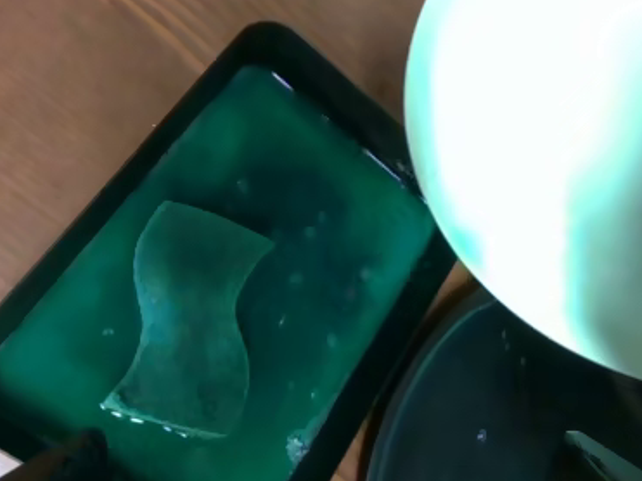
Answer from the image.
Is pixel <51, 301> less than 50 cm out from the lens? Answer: yes
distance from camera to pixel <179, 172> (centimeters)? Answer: 33.7 cm from the camera.
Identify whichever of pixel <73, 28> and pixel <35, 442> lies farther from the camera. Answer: The farther one is pixel <73, 28>.
